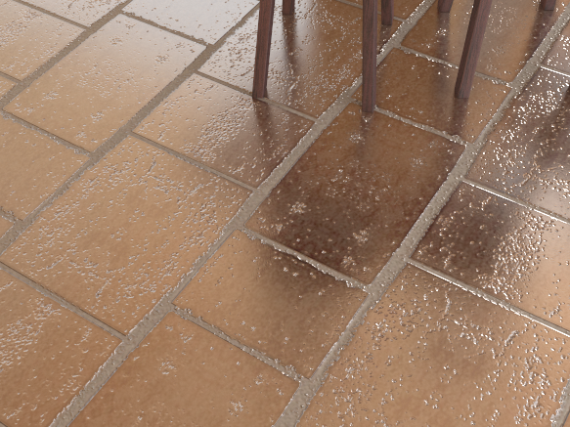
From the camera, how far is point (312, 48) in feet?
8.34

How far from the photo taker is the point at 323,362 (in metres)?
1.84

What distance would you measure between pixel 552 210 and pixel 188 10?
4.13 feet

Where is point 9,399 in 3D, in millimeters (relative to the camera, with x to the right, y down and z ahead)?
(-571, 385, 1772)

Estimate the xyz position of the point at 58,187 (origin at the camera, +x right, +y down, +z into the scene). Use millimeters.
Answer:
(-578, -67, 2173)

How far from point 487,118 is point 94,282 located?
1.11m

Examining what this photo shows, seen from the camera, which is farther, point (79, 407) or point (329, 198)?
point (329, 198)

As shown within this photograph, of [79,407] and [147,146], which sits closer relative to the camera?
[79,407]

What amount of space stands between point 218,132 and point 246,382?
76 cm

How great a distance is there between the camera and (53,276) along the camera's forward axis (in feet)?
6.51

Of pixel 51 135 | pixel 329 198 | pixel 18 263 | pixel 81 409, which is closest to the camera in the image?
pixel 81 409

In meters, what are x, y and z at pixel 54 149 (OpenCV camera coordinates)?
(-0.61, -0.17, 2.26)

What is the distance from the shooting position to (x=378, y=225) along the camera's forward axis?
2088mm

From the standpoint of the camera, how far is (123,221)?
82.5 inches

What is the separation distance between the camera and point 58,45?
2.57 m

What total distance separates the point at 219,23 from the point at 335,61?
395 mm

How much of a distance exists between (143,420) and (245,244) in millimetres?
498

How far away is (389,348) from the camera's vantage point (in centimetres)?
186

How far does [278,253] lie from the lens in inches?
79.9

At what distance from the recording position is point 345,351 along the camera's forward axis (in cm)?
185

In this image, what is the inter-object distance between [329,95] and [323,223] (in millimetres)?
468

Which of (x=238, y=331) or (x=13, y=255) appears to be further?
(x=13, y=255)

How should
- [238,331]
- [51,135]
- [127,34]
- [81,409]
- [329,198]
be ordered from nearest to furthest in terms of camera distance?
[81,409], [238,331], [329,198], [51,135], [127,34]
